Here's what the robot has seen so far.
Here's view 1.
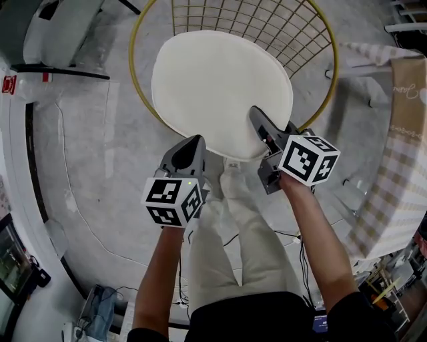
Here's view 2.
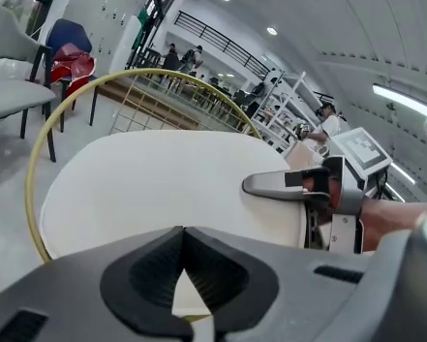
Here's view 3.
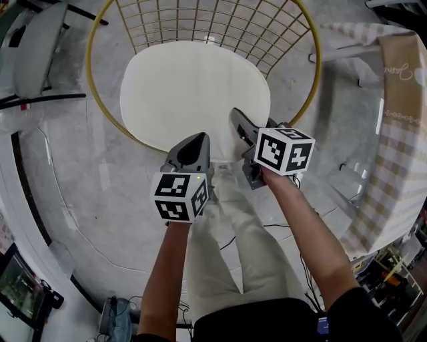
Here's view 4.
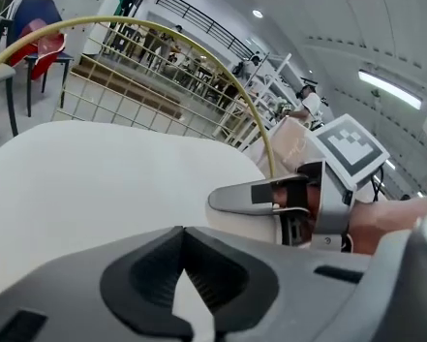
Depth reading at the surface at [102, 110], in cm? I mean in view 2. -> Looking through the camera, the surface at [102, 110] is about 128.6 cm away.
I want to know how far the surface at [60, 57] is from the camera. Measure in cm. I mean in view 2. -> The camera sees the surface at [60, 57] at a depth of 49.0 cm.
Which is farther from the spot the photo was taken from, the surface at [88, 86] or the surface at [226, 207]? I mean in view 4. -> Between the surface at [226, 207] and the surface at [88, 86], the one that lies farther from the camera is the surface at [88, 86].
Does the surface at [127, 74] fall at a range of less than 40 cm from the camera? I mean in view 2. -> Yes.
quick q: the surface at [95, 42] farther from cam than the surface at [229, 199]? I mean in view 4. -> Yes.
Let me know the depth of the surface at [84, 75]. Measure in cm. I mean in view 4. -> The z-distance from the camera to the surface at [84, 75] is 121.2 cm.
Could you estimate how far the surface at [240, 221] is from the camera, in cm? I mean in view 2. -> Seen from the camera, the surface at [240, 221] lies at a depth of 18.7 cm.
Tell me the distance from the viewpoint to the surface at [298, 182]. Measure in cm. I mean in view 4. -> The surface at [298, 182] is at a depth of 14.7 cm.
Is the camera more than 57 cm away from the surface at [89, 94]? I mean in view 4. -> Yes.
